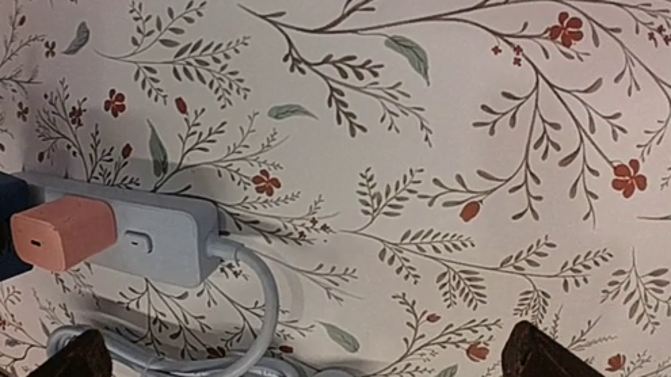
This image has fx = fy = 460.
1. If arms enter from the left and right edges of the photo and the nearer arm always does the grasp, should the left arm take the pink plug?
yes
2. The pink plug lands on which side, left or right, if the image is flipped top-to-bottom?
left
